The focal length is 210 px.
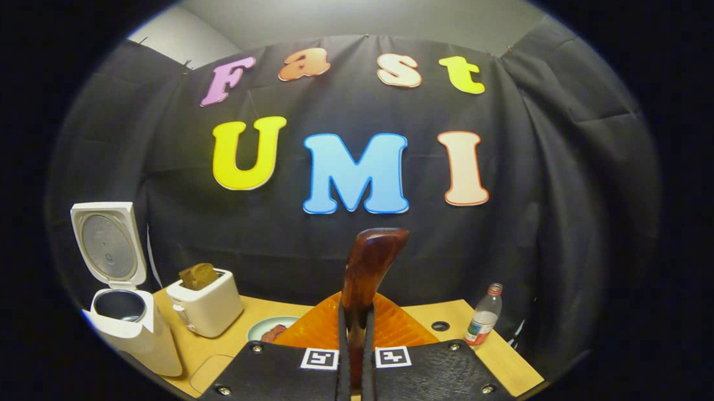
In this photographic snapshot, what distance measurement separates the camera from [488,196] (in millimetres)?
652

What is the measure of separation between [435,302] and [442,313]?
11.1cm

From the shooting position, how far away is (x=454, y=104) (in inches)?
27.03

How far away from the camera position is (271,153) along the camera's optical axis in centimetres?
66.6

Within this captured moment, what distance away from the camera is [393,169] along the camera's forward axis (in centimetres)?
66.4

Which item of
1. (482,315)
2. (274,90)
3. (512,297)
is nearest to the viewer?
(482,315)

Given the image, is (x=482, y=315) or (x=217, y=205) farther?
(x=217, y=205)

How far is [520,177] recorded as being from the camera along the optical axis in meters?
0.581

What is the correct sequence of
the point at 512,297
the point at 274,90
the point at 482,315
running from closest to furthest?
the point at 482,315
the point at 512,297
the point at 274,90

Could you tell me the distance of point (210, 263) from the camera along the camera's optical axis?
0.650 m

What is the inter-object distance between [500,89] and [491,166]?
0.475 m

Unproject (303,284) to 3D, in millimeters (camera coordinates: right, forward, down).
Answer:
(-186, 659, 336)

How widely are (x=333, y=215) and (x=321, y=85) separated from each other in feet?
1.900

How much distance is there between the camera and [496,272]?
1.937 feet

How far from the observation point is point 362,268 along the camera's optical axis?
0.300ft

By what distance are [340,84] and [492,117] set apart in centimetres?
64.1

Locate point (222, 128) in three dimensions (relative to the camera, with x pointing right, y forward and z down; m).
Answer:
(-0.538, 0.656, -0.330)

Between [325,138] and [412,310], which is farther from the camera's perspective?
[325,138]

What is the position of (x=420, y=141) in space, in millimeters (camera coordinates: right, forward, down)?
(222, 676, -234)

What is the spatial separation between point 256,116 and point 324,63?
1.279 ft

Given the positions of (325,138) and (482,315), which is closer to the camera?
(482,315)

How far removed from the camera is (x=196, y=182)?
647 millimetres

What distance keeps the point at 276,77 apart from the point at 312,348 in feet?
3.179
